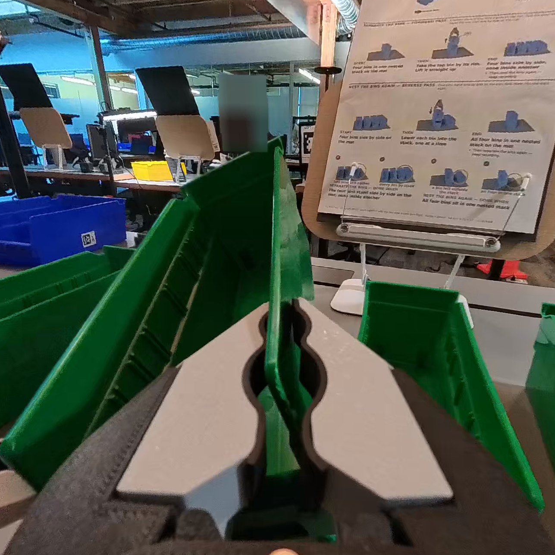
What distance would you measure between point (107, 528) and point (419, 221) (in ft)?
1.650

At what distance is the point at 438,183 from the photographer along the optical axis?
0.489 meters

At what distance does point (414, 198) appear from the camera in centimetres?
49.6

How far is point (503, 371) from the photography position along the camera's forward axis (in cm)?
41.6

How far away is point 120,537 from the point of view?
2.03 inches

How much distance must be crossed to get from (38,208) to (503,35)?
100.6 cm

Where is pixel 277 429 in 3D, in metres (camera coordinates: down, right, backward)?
(0.075, 0.000, -0.158)

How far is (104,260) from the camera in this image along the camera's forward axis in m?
0.533

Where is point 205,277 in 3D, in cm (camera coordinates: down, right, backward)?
(0.5, -6.1, -30.6)

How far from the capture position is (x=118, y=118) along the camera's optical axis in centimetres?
216.8

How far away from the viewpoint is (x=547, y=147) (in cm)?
45.4

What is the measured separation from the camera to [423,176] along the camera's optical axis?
498 millimetres

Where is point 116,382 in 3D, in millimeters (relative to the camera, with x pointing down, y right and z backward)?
(55, -80, -169)

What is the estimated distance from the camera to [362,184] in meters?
0.524

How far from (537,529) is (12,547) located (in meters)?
0.088
